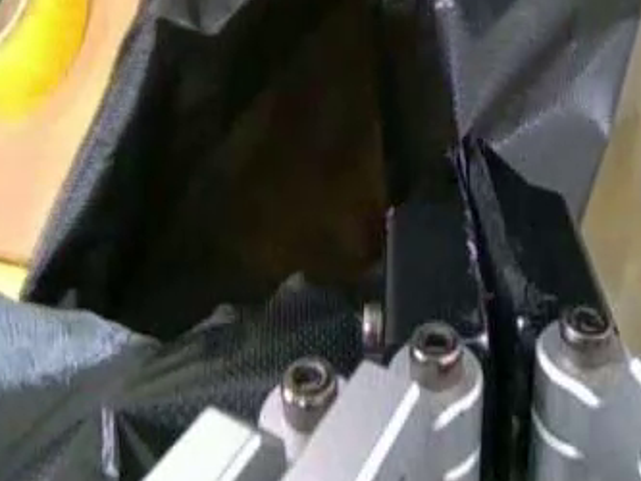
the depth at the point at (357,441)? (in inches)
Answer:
Approximately 2.9 in.
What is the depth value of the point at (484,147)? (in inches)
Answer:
About 5.1 in from the camera.
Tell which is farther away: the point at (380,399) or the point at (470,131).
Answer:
The point at (470,131).
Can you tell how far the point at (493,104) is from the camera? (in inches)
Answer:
It's roughly 5.2 in from the lens.
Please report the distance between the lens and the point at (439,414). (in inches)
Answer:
Its depth is about 3.3 in.
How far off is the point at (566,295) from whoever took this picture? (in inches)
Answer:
Maybe 3.7 in.
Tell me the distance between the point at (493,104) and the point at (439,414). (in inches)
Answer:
Roughly 2.6 in.
